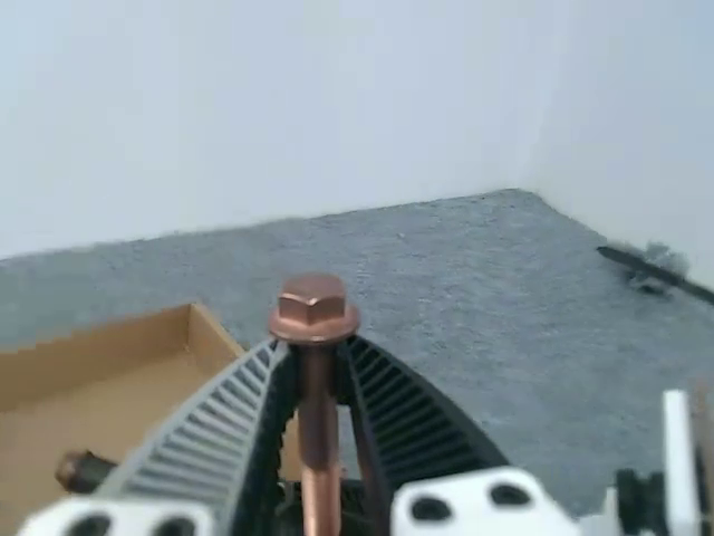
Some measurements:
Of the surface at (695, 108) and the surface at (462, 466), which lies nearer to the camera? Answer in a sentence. From the camera's viewpoint, the closer of the surface at (695, 108) and the surface at (462, 466) is the surface at (462, 466).
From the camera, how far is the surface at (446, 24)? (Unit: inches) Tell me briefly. The surface at (446, 24) is at a depth of 22.0 inches.
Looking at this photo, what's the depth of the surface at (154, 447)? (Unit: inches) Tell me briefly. The surface at (154, 447) is at a depth of 3.3 inches.
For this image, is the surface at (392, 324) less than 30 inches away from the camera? yes
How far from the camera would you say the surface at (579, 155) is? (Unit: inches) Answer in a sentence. The camera is separated from the surface at (579, 155) by 27.2 inches.
